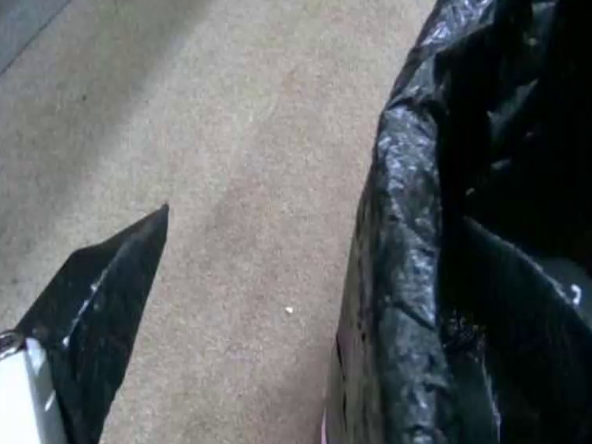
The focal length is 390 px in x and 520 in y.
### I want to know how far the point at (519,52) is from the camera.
approx. 17.1 cm

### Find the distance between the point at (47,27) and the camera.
approx. 44.1 cm

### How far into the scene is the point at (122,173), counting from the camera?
approx. 38.7 cm

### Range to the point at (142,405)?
approx. 31.9 cm

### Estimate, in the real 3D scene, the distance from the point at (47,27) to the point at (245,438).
approx. 41.6 cm

